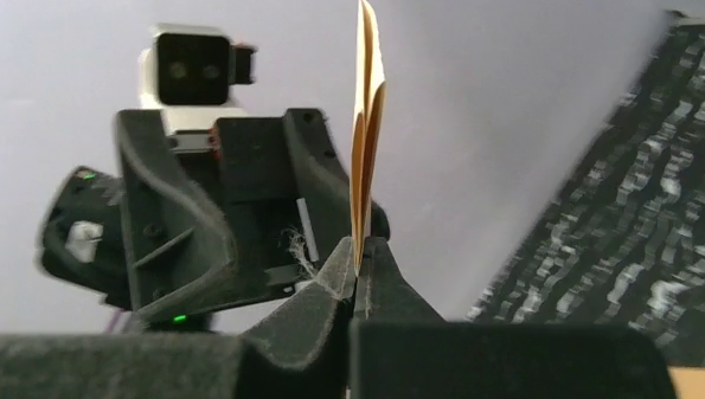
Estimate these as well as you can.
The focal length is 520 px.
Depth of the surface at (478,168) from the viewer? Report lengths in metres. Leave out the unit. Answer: 0.775
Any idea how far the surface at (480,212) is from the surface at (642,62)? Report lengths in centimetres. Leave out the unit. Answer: 33.0
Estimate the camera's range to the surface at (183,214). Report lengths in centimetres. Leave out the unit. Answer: 21.4
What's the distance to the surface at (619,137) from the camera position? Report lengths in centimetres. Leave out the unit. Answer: 69.5
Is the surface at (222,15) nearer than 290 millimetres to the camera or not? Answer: nope
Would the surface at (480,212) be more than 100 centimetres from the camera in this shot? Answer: nope
